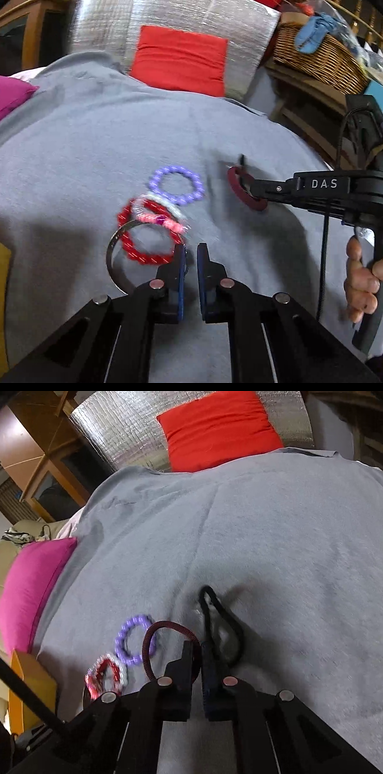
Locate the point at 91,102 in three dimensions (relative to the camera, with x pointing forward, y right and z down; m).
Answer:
(0.310, -0.211, -0.193)

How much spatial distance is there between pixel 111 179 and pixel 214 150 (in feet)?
0.519

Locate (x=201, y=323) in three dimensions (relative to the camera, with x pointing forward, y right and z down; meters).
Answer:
(0.105, 0.008, 0.094)

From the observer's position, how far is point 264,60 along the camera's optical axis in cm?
74.3

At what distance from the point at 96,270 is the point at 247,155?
275 millimetres

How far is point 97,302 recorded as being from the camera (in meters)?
0.058

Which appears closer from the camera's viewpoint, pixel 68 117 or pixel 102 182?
pixel 102 182

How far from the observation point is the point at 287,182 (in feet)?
0.484

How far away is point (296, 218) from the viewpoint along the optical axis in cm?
21.6

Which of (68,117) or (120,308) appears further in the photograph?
(68,117)

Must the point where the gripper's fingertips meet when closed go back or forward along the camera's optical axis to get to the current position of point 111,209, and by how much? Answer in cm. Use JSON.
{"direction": "forward", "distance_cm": 2.8}

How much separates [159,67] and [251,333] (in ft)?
2.521

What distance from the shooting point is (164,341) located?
90 mm

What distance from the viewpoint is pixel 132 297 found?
66 millimetres

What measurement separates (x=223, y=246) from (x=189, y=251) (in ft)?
0.108

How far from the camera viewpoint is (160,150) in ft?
0.773

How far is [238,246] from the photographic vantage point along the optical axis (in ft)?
0.528

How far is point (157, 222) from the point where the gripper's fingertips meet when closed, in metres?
0.034

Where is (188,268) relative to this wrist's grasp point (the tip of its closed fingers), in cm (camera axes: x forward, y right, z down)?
(0.6, 0.0, 1.8)

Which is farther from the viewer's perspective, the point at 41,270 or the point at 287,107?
the point at 287,107

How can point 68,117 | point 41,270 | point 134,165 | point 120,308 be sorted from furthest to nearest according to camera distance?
point 68,117 → point 134,165 → point 41,270 → point 120,308

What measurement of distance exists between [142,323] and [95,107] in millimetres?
376

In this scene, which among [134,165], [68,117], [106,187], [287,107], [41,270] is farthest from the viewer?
[287,107]

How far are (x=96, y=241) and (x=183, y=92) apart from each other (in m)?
0.527

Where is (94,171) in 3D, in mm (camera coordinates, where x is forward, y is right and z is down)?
(183, -109, -24)

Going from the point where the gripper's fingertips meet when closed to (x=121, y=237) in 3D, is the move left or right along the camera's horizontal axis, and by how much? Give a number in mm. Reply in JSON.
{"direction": "left", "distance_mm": 55}

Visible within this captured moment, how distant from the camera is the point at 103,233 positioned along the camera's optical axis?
138mm
